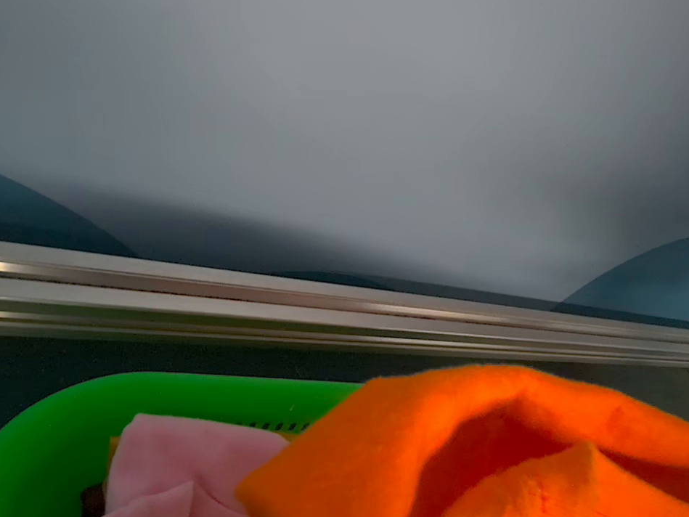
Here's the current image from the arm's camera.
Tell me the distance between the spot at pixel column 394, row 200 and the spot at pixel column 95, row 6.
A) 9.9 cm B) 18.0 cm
B
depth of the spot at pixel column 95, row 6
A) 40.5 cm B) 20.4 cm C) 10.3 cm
B
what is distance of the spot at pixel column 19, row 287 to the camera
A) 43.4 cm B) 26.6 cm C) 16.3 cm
B
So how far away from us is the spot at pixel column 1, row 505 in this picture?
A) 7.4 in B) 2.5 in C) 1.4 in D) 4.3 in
A
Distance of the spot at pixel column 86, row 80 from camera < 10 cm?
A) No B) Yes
A
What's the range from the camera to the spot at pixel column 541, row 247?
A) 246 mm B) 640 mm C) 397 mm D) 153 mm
C
